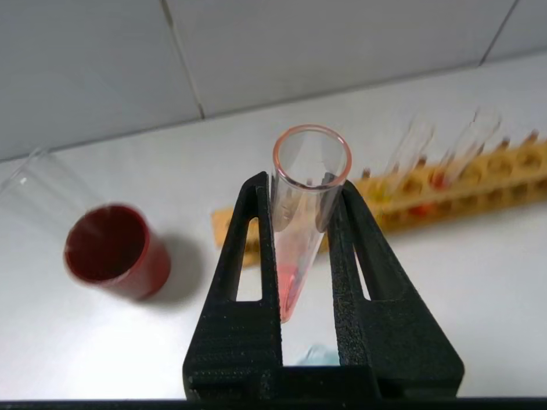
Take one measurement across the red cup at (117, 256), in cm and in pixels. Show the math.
Physical size ~ 8.0 cm
Edge pixels: (106, 290), (134, 209)
Size in pixels = sqrt((134 - 106)**2 + (290 - 209)**2) = 86 px
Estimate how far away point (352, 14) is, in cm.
41.8
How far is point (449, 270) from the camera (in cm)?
40.8
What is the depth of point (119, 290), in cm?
36.1
